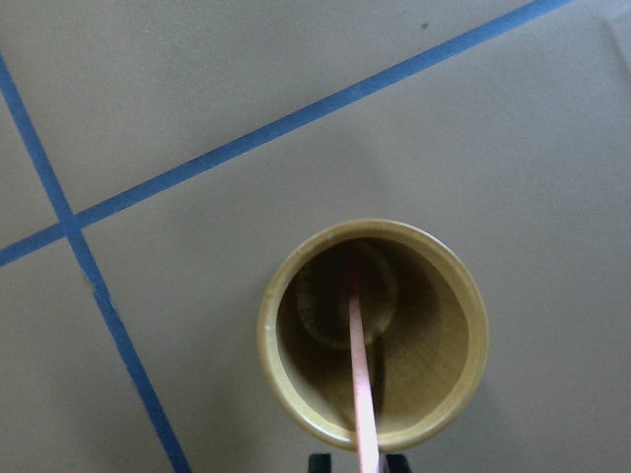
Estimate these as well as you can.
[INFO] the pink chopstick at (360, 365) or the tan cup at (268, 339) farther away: The pink chopstick.
